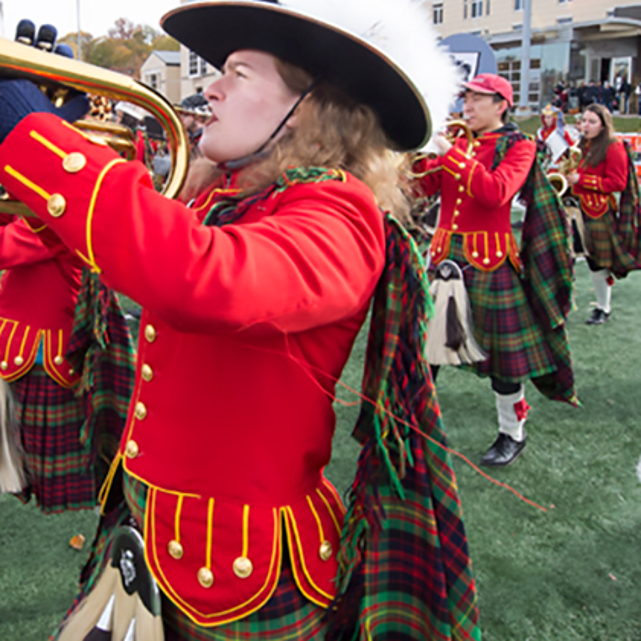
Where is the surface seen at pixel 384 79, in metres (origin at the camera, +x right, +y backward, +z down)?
(0.12, -1.36, -0.44)

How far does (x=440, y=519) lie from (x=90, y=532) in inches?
98.0

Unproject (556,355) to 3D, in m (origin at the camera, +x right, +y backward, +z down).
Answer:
(1.30, -4.26, 0.19)

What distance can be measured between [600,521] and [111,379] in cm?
242

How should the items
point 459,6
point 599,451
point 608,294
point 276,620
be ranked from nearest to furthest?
1. point 276,620
2. point 599,451
3. point 608,294
4. point 459,6

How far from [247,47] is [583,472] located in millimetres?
3349

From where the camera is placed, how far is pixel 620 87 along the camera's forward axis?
2914 cm

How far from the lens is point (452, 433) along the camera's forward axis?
4.67 metres

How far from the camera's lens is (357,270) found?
1.14 meters

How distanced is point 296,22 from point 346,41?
0.35 feet

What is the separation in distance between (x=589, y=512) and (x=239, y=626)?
2.74m

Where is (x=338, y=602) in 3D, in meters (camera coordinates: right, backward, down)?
(0.03, -1.42, 0.51)

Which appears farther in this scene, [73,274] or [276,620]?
[73,274]

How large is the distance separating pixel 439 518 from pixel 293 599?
30 centimetres

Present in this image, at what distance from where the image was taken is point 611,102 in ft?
92.5

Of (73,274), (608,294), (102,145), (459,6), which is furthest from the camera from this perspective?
(459,6)

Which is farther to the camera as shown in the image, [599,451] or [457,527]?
[599,451]

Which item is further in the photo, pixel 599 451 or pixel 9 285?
pixel 599 451

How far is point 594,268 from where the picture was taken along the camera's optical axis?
23.6 ft

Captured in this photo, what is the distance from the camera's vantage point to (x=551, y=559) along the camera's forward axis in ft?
10.8

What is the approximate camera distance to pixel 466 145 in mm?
4542

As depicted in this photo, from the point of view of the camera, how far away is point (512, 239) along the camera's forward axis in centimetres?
441

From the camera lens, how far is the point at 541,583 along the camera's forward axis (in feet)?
10.3
